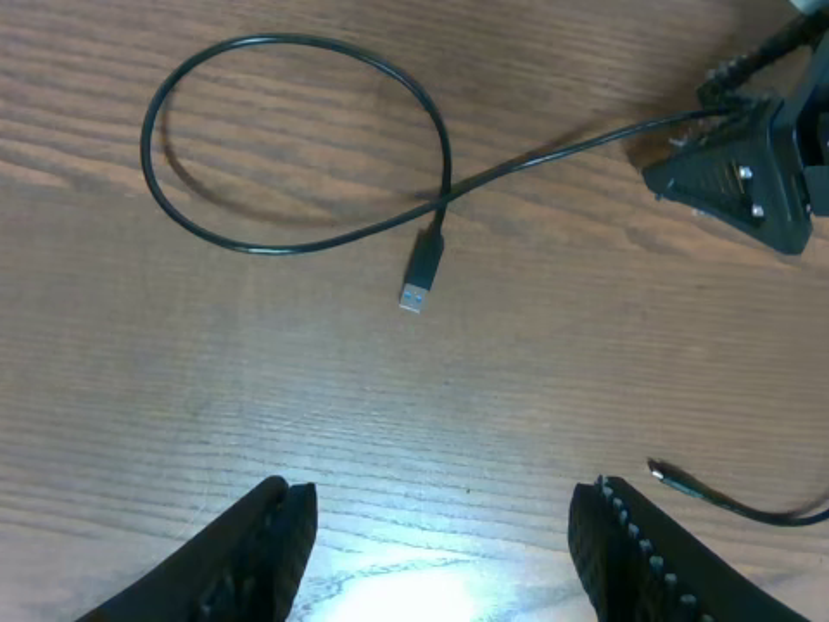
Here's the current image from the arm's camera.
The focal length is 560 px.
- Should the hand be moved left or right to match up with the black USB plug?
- Left
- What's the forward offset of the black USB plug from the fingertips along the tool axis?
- Approx. 21.6 cm
